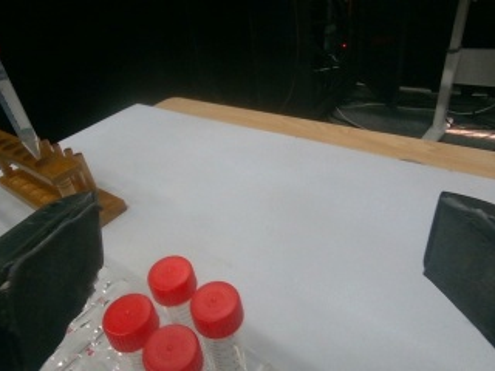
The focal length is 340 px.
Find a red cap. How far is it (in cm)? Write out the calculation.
Pixel: (129, 322)
Edge pixels: (106, 335), (154, 311)
Span in pixels = sqrt((154 - 106)^2 + (335 - 311)^2) = 54 px
Physical span: about 2.0 cm
Distance from the camera = focal length * physical span / span in pixels = 340 * 2.0 / 54 = 12.6 cm
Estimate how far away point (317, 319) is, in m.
0.256
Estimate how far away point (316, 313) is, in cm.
26.1
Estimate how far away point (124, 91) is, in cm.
139.3
